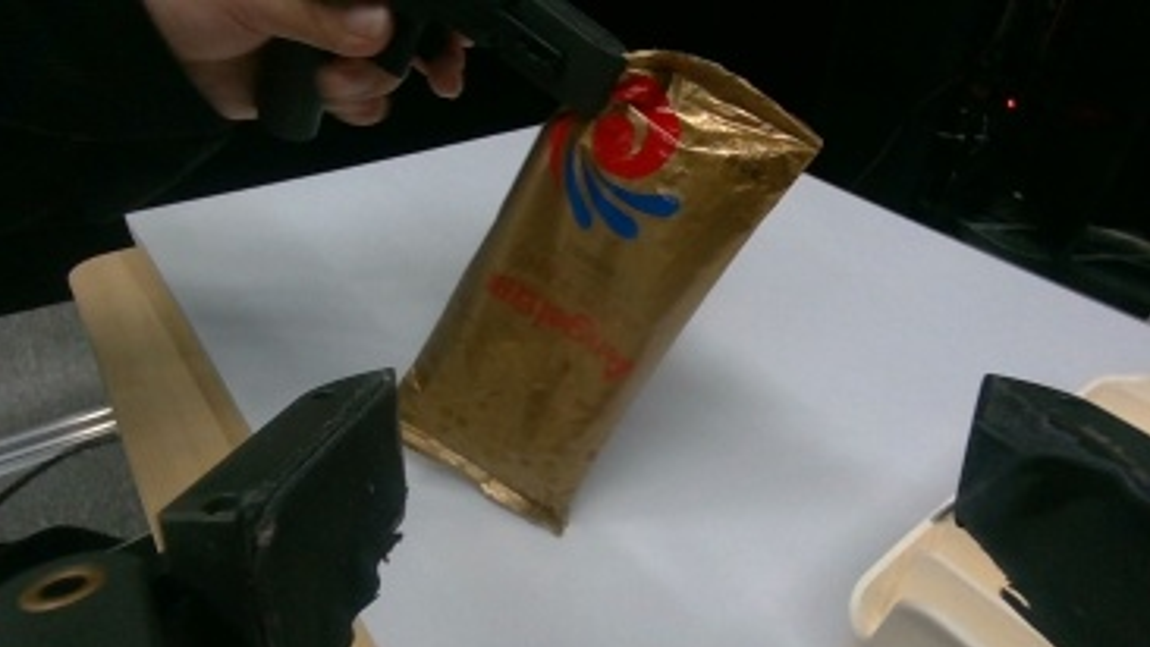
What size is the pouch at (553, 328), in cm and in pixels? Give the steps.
Actual size ≈ 20.0 cm
Endpoints: (458, 470), (728, 69)
Size in pixels = √((728 − 458)² + (470 − 69)²) = 483 px
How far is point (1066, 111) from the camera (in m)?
1.79
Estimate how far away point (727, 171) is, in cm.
23.2
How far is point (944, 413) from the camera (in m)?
0.38
